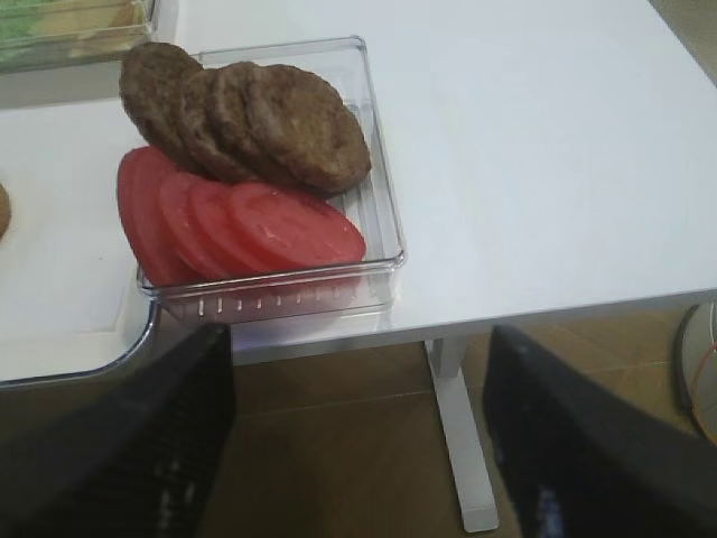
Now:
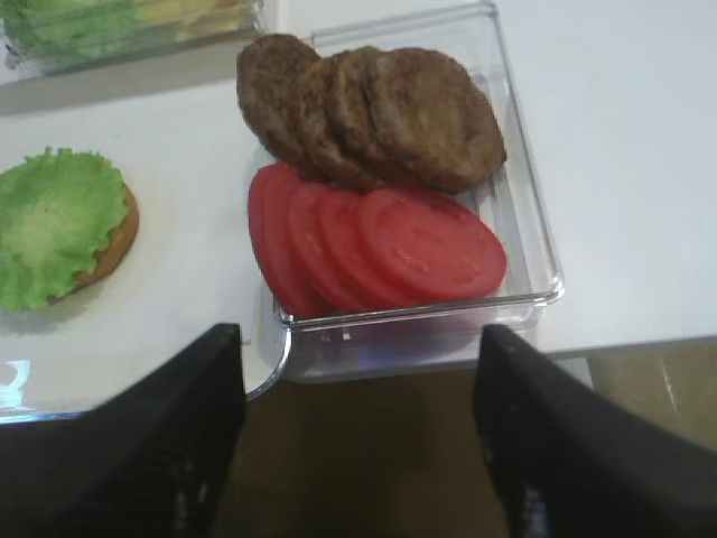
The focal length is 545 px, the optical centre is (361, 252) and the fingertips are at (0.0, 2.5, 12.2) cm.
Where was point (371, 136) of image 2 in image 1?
[246, 131]
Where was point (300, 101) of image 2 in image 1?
[182, 98]
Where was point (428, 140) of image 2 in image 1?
[298, 139]
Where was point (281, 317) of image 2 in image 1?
[144, 284]
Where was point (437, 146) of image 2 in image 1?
[306, 144]
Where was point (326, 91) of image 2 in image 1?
[207, 94]
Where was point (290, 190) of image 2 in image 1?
[164, 173]
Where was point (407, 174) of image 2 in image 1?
[279, 169]
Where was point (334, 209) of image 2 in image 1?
[206, 193]
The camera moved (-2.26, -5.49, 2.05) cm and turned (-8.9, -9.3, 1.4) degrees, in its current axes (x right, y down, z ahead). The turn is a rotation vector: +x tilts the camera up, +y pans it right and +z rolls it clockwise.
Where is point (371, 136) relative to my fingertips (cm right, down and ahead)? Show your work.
Match in image 1: (246, 131)
Lens distortion: small
Without the rotation = (246, 131) rotated by (8.9, 9.3, -1.4) degrees = (329, 44)
Shift in y = 44 - 136 = -92 px
Pixels from centre = 44 - 252 = -208 px
Depth = (focal length * move down - pixels from centre * move ahead) / shift = (545 * (-5.49) - (-208) * 2.05) / (-92) = (-2992.05 - (-426.4)) / (-92) = -2565.65 / (-92) = 27.9 cm
Right of the camera = (x - centre x) * depth / focal length = (371 - 361) * 27.9 / 545 = 0.5 cm
Down from the camera = (y - centre y) * depth / focal length = (136 - 252) * 27.9 / 545 = -5.9 cm
From the fingertips = (right, down, depth) - fingertips = (0.5, -5.9, 27.9) - (0.0, 2.5, 12.2) = (0.5, -8.4, 15.7) cm
Between the fingers? no
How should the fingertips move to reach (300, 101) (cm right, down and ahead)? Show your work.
Match in image 1: (182, 98)
Lens distortion: small
Without the rotation = (182, 98) rotated by (8.9, 9.3, -1.4) degrees = (264, 13)
Shift in y = 13 - 101 = -88 px
Pixels from centre = 13 - 252 = -239 px
Depth = (focal length * move down - pixels from centre * move ahead) / shift = (545 * (-5.49) - (-239) * 2.05) / (-88) = (-2992.05 - (-489.95)) / (-88) = -2502.1 / (-88) = 28.4 cm
Right of the camera = (x - centre x) * depth / focal length = (300 - 361) * 28.4 / 545 = -3.2 cm
Down from the camera = (y - centre y) * depth / focal length = (101 - 252) * 28.4 / 545 = -7.9 cm
From the fingertips = (right, down, depth) - fingertips = (-3.2, -7.9, 28.4) - (0.0, 2.5, 12.2) = (-3.2, -10.4, 16.2) cm
Between the fingers? no
